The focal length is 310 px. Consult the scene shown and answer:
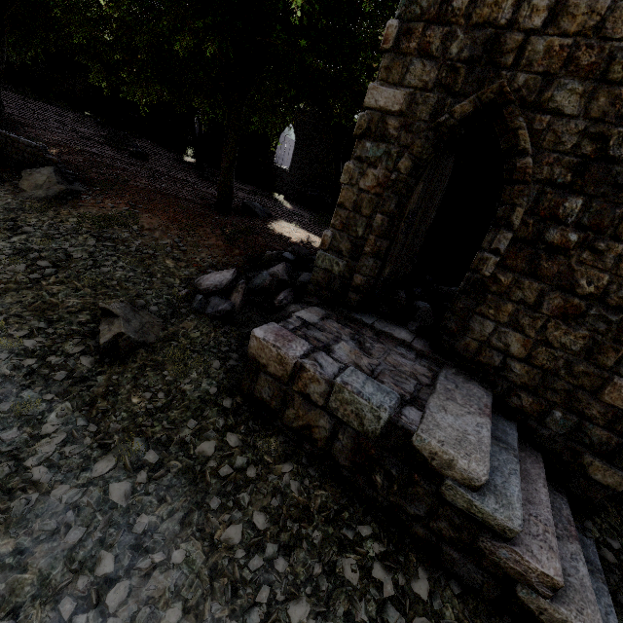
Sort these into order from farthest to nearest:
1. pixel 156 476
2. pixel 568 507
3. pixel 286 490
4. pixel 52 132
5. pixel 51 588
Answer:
1. pixel 52 132
2. pixel 568 507
3. pixel 286 490
4. pixel 156 476
5. pixel 51 588

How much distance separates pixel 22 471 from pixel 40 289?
369cm

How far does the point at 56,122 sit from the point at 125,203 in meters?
12.4

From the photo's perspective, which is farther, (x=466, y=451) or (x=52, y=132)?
(x=52, y=132)

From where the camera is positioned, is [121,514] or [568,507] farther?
[568,507]

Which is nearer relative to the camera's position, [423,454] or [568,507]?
[423,454]

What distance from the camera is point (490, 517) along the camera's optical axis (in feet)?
11.2

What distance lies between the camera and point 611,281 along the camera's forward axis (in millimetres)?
4285

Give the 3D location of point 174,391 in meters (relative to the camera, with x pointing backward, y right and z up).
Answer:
(-4.88, -2.14, -1.26)

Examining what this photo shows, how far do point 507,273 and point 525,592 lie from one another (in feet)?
13.1

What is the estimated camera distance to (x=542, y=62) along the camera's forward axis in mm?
4160

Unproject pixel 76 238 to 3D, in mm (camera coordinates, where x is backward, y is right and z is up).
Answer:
(-7441, -5616, 1756)

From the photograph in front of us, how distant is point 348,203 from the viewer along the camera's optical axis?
5.91 m

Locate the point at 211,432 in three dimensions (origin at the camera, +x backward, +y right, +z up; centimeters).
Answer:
(-449, -144, -175)

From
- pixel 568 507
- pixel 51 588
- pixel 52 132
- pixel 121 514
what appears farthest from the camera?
pixel 52 132

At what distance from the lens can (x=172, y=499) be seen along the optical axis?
147 inches

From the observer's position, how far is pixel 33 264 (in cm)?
639

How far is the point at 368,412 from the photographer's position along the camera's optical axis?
3939 millimetres

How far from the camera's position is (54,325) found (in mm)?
5320

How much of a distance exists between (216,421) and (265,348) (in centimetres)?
134

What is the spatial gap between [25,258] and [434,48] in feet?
27.9

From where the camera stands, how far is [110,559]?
10.4ft

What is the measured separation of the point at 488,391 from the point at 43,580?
5.92 m
